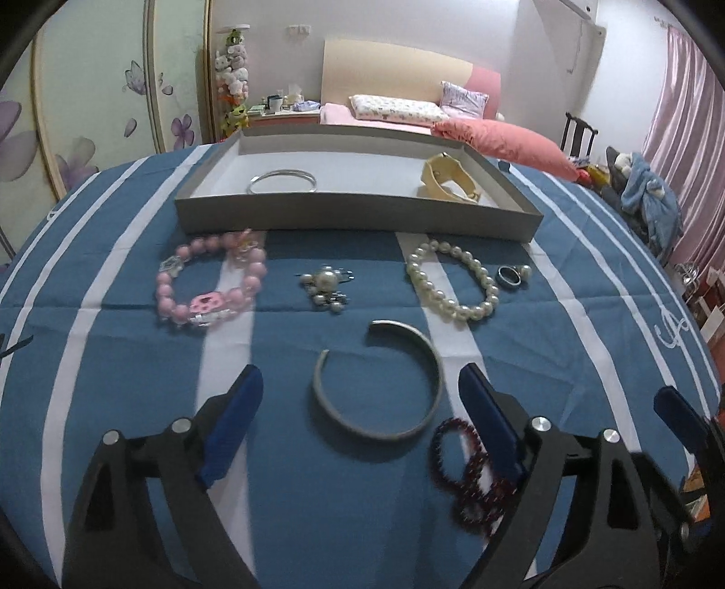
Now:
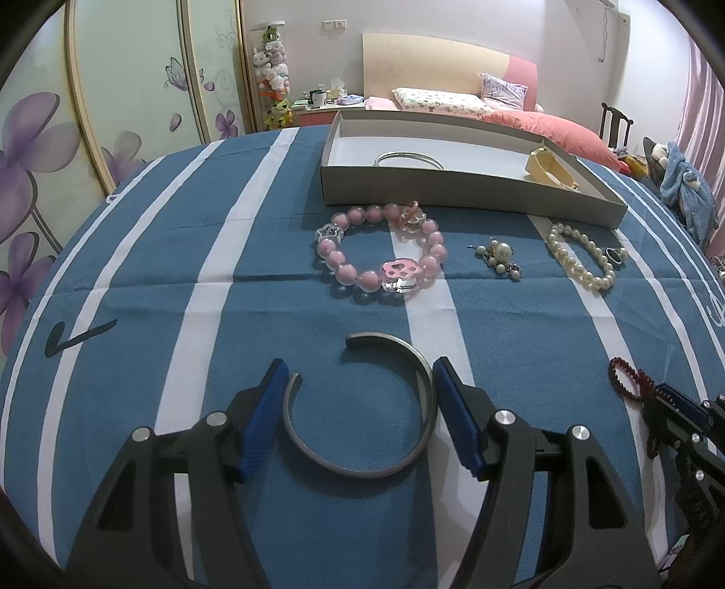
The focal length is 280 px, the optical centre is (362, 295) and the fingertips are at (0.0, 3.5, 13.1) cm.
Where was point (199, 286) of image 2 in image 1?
[81, 311]
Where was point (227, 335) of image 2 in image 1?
[88, 354]
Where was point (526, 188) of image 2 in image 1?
[400, 204]
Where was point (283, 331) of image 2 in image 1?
[118, 355]
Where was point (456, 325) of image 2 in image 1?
[245, 361]
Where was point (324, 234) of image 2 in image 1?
[165, 266]
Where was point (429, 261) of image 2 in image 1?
[235, 294]
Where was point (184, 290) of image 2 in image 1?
[72, 313]
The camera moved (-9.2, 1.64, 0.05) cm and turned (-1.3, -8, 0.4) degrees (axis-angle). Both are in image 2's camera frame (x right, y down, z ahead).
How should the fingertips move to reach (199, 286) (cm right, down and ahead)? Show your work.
In image 1: (81, 311)
Lens distortion: too large to triangulate
Estimated depth ≈ 16.2 cm
Right of the camera ≈ -10.8 cm
Down from the camera ≈ -0.6 cm
Offset = (right, down, depth) - fingertips = (-10.8, -0.6, 16.2) - (0.0, 3.5, 13.1) = (-10.8, -4.1, 3.1) cm
Between the fingers? no
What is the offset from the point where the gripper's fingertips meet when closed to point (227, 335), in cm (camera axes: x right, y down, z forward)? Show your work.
In image 1: (88, 354)
Lens distortion: too large to triangulate
Estimated depth ≈ 13.8 cm
Right of the camera ≈ -7.4 cm
Down from the camera ≈ 2.1 cm
Offset = (right, down, depth) - fingertips = (-7.4, 2.1, 13.8) - (0.0, 3.5, 13.1) = (-7.4, -1.4, 0.7) cm
Between the fingers? no
